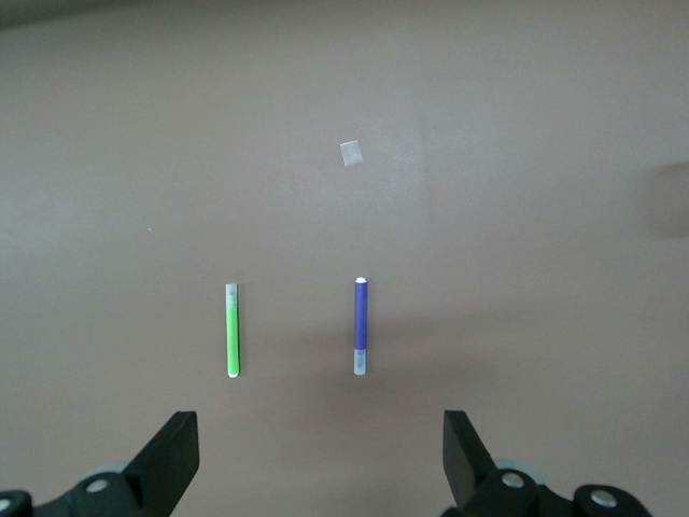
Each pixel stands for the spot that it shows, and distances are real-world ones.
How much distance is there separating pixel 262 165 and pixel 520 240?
0.351 metres

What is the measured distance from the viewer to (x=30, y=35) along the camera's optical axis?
0.569m

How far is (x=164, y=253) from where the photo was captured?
22.98 inches

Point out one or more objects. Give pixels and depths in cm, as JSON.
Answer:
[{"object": "green pen", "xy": [231, 329], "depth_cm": 57.2}]

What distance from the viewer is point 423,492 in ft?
1.910

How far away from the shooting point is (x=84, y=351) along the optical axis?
614mm

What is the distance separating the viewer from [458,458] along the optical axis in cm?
12.9

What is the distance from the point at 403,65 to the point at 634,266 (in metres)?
0.386

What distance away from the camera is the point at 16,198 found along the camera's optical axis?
1.964 ft

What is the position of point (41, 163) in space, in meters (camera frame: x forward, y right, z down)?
(0.588, -0.436, -0.142)

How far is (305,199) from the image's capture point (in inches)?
21.83

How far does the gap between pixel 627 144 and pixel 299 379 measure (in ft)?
1.696

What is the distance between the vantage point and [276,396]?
1.934ft

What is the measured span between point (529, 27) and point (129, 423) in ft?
2.519

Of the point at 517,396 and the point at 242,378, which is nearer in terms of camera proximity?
the point at 517,396

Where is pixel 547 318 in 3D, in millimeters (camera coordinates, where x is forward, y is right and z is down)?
(539, 259, 71)

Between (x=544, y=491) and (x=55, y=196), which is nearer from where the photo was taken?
(x=544, y=491)

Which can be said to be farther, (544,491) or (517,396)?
(517,396)
